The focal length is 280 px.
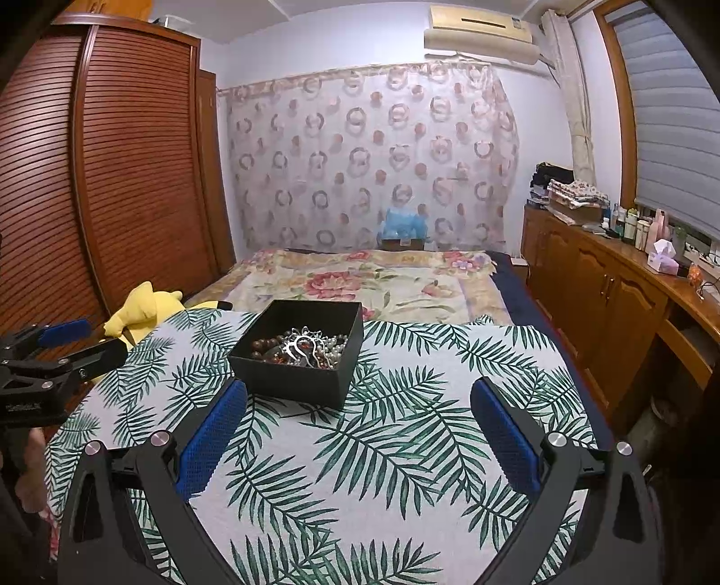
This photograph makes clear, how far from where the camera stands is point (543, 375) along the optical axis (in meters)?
0.276

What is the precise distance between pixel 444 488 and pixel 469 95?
7.365ft

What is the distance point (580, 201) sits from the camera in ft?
3.602

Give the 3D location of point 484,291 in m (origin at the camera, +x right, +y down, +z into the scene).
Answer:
(0.528, -0.052, 1.077)

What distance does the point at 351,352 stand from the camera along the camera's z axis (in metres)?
0.303

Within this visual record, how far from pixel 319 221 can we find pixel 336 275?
3.274 ft

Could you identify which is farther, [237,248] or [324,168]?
[237,248]

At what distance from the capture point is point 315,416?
0.268 meters

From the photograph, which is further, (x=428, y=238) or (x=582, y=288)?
(x=428, y=238)

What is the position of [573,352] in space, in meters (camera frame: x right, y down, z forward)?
(1.202, 0.271, 1.197)

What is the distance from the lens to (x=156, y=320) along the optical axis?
0.645 meters

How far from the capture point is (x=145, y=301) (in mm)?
623

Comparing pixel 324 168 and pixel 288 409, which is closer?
pixel 288 409

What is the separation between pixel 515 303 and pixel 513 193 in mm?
1309

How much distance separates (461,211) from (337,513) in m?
2.099

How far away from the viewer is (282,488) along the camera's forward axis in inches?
7.73

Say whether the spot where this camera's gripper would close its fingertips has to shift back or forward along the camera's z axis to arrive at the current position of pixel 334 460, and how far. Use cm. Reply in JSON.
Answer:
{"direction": "forward", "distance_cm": 9.3}

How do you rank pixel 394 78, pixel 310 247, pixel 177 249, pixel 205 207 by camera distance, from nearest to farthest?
pixel 177 249
pixel 205 207
pixel 394 78
pixel 310 247

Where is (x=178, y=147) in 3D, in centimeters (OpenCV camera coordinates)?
(-85.3, -74.0, 95.6)

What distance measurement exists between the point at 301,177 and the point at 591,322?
217.5 cm

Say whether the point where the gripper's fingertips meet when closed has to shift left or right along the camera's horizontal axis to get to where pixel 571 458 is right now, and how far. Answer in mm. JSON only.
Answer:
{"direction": "right", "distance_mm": 57}

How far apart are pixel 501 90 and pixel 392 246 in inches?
60.51

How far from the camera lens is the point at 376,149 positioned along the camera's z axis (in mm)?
1830

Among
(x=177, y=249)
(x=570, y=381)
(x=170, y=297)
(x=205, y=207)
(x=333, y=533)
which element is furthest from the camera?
(x=205, y=207)

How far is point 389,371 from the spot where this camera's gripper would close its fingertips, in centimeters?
19.9

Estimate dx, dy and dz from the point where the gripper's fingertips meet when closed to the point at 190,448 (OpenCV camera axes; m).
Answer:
(-0.051, 0.006, -0.066)

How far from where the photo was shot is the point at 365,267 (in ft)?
4.448
